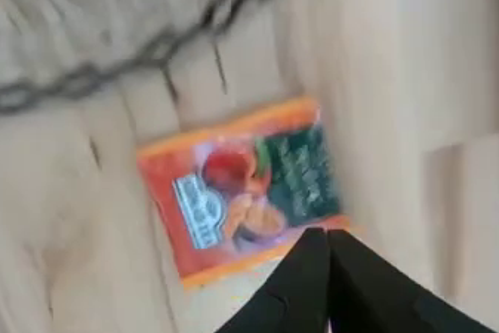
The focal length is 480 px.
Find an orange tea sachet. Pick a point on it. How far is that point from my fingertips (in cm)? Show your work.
Where the fingertips would meet: at (326, 245), depth ≈ 10.9 cm
Orange tea sachet: at (237, 175), depth ≈ 19.8 cm
Forward = object depth - fingertip depth = 19.8 - 10.9 = 8.9 cm
Right of the fingertips ≈ -2.8 cm
Down from the fingertips ≈ -1.4 cm
Straight-line distance = √(forward² + right² + down²) = √(8.9² + (-2.8)² + (-1.4)²) = 9.4 cm
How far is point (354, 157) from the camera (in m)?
0.206
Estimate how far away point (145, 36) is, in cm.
17.5
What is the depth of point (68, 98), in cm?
17.9
